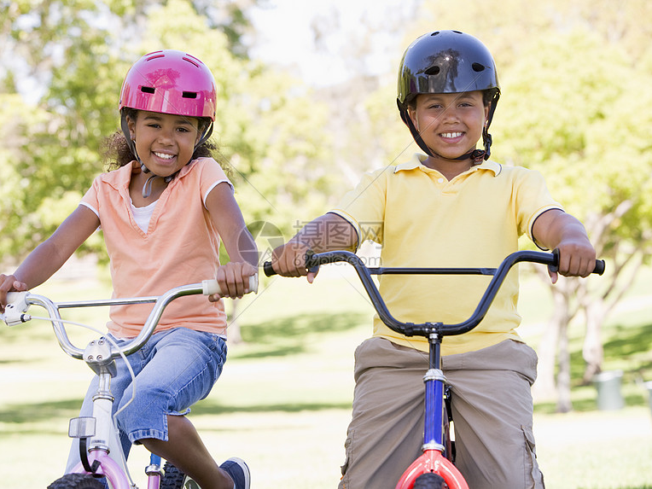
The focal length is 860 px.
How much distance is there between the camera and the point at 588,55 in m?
16.7

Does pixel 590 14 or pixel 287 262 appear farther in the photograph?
pixel 590 14

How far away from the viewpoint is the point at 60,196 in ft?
49.2

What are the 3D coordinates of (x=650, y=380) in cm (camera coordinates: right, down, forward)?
(833, 348, 2226)

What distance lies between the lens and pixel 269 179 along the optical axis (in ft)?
82.2

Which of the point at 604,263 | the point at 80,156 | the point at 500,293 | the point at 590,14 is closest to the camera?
the point at 604,263

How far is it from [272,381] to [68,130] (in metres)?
13.6

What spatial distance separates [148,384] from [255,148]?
2127 cm

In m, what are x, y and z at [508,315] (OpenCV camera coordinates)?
(0.75, 0.29, 3.57)

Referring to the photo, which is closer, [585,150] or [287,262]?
[287,262]

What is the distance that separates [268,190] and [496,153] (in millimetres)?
9156

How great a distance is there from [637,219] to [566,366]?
3.54 m

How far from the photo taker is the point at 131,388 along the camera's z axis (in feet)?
11.0

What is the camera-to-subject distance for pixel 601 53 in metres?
17.0

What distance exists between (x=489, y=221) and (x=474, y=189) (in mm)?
169

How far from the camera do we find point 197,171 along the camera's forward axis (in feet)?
13.2

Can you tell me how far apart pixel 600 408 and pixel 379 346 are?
15.0 meters

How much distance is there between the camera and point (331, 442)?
14.0 metres

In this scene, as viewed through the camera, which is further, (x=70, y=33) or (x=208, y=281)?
(x=70, y=33)

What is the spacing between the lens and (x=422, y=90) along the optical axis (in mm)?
3785

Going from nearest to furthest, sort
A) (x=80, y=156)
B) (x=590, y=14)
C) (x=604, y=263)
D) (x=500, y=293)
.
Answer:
1. (x=604, y=263)
2. (x=500, y=293)
3. (x=80, y=156)
4. (x=590, y=14)

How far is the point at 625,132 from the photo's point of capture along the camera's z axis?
1671 centimetres

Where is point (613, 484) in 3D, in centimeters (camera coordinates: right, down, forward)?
(244, 204, 737)
